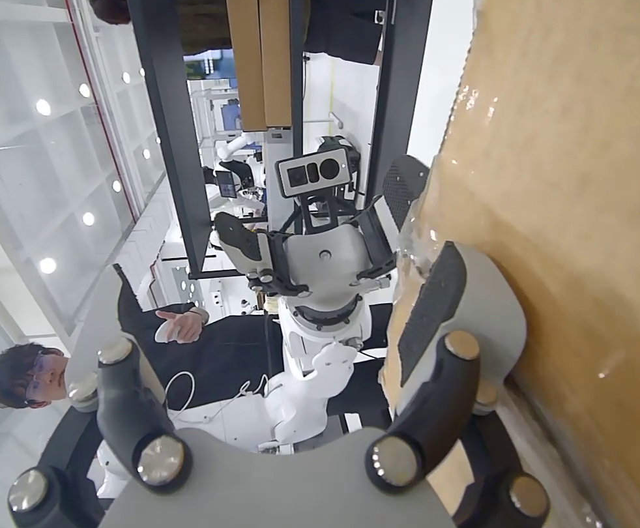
**Question:** distance from camera to point (521, 322)? Tell me briefly.
**Answer:** 8.5cm, roughly.

**Question:** distance from camera to the cardboard box @ (590, 147)? Tell me briefly.
**Answer:** 6.4cm from the camera.

**Question:** Which one is closer up, point (545, 375) or point (328, 354)? Tell me briefly.
**Answer:** Point (545, 375).

